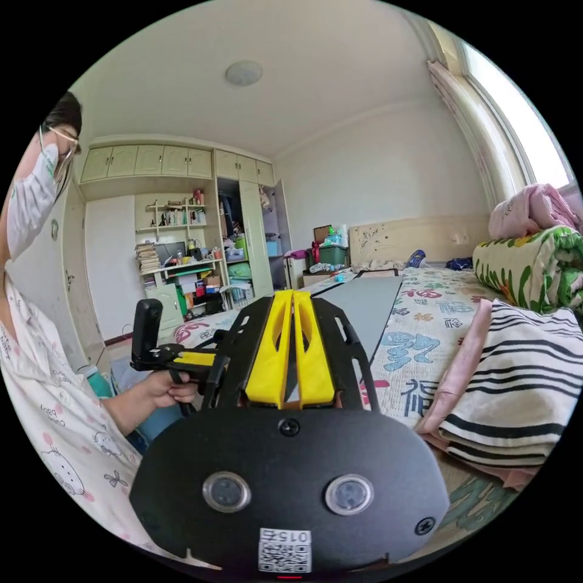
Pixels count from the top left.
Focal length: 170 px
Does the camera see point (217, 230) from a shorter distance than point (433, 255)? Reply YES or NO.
NO
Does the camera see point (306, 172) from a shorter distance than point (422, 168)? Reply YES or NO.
NO
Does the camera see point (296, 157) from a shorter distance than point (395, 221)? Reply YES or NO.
NO
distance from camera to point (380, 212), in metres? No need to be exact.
2.8 m
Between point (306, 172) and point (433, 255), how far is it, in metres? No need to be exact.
3.4 m
